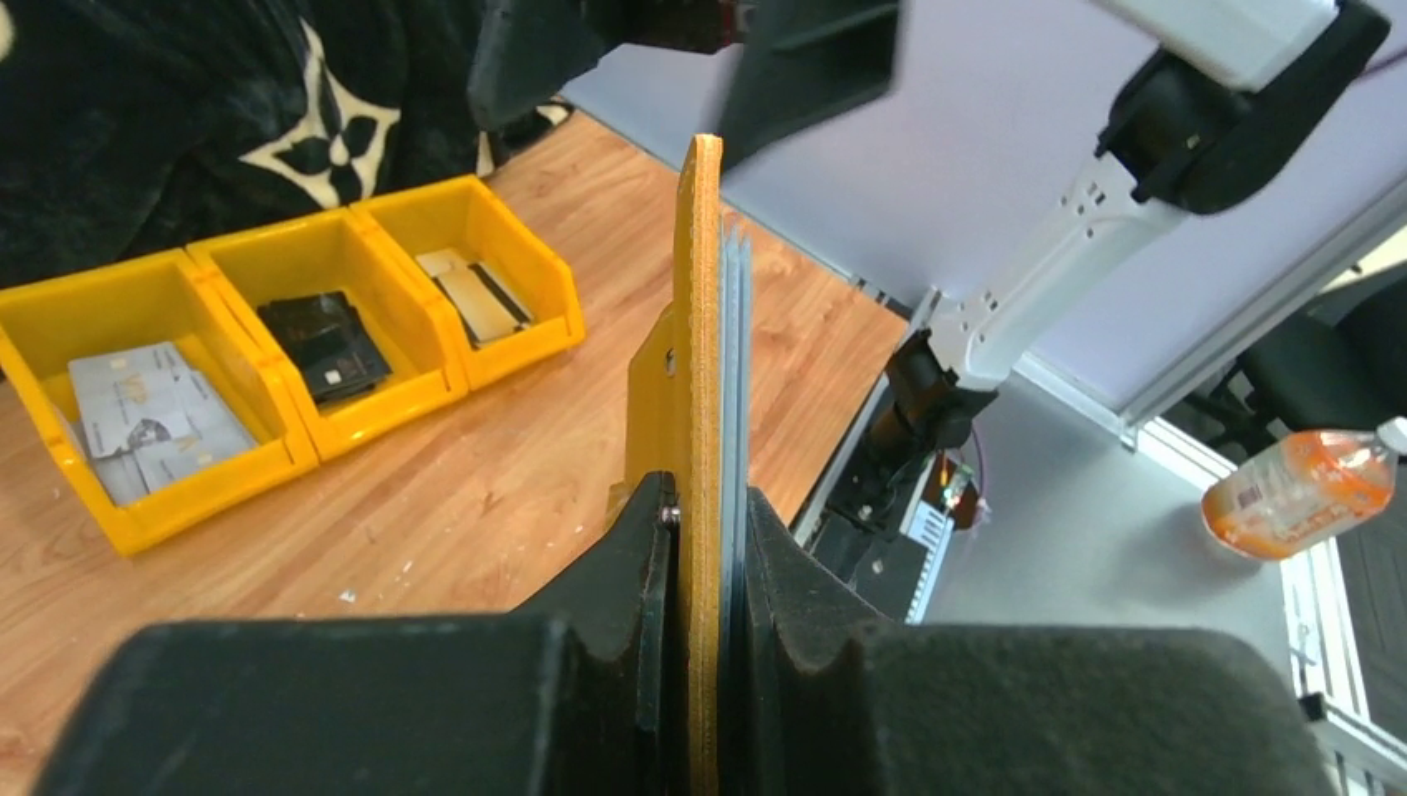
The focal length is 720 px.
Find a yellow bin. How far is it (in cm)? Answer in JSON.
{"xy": [130, 305], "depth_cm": 49.5}
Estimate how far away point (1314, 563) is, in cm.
84.3
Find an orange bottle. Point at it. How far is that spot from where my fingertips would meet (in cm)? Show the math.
Where the fingertips would meet: pixel (712, 494), depth ≈ 14.9 cm
Orange bottle: pixel (1311, 488), depth ≈ 71.3 cm
Ahead = object depth − fingertip depth = 71.3 − 14.9 = 56.4 cm
Right of the fingertips ≈ 60.1 cm
Down from the fingertips ≈ 6.5 cm
Distance = √(ahead² + right² + down²) = √(56.4² + 60.1² + 6.5²) = 82.7 cm
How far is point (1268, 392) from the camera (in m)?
1.99
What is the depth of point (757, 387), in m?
0.72
